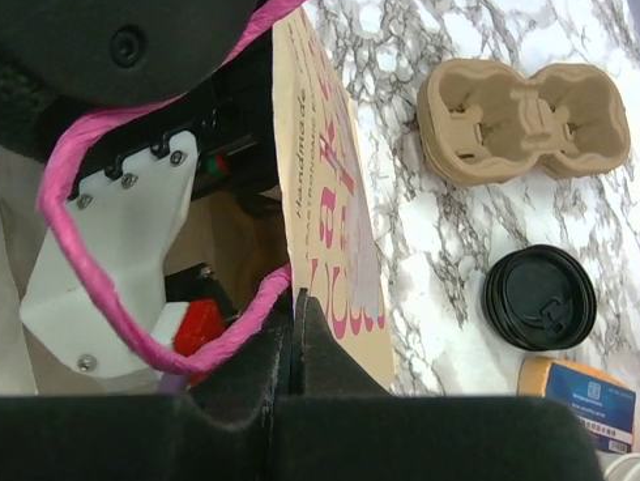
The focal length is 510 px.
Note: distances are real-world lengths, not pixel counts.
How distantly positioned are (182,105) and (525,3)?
522mm

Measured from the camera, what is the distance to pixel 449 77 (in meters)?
0.435

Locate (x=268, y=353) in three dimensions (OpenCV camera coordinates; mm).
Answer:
(-10, 22, 99)

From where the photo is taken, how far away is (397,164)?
0.472 meters

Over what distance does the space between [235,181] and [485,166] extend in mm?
301

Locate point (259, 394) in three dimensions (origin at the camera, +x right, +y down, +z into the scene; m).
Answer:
(-0.010, 0.024, 0.080)

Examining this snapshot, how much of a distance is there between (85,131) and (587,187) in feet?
1.817

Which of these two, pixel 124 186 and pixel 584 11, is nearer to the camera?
pixel 124 186

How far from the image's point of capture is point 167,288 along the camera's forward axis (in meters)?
0.155

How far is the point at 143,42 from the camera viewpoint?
3.24 inches

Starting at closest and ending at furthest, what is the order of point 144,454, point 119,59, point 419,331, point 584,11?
point 144,454 < point 119,59 < point 419,331 < point 584,11

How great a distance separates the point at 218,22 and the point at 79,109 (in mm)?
30

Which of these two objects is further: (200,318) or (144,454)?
(200,318)

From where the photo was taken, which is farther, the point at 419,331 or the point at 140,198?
the point at 419,331

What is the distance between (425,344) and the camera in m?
0.447

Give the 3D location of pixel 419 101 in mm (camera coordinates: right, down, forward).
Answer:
(85, -118, 435)

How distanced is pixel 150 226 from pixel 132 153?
0.038m

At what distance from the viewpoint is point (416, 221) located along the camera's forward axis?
46.6 cm

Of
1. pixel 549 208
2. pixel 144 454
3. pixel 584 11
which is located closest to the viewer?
pixel 144 454

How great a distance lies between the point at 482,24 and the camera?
535 millimetres

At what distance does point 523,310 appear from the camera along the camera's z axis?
0.447 m

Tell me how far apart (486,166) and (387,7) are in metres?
0.196

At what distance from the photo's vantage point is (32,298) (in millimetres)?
156
